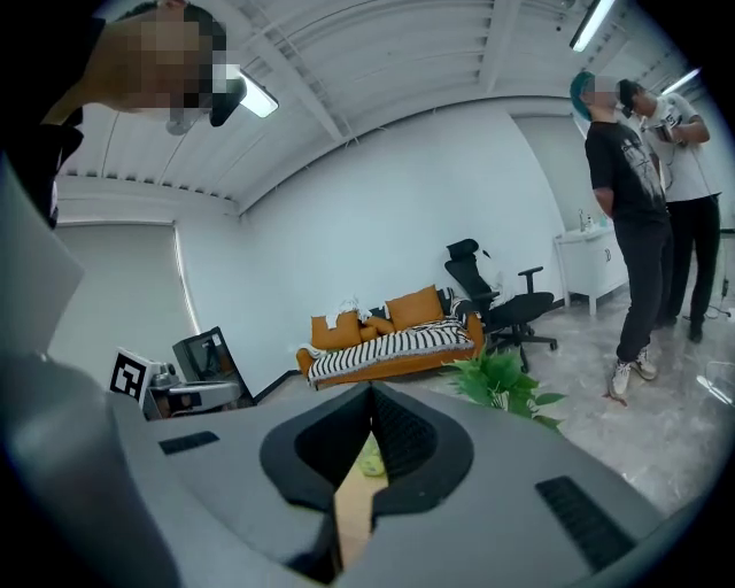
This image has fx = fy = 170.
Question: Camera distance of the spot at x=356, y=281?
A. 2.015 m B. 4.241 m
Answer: A

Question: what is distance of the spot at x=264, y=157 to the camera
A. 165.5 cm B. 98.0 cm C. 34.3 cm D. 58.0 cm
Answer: A

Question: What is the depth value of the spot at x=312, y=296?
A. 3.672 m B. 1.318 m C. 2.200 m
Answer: C

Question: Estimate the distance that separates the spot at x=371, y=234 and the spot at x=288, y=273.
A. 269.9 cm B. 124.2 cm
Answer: B

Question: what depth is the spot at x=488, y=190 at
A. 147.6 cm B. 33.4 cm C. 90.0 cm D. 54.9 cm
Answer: A

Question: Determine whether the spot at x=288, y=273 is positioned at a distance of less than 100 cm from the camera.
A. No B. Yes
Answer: A

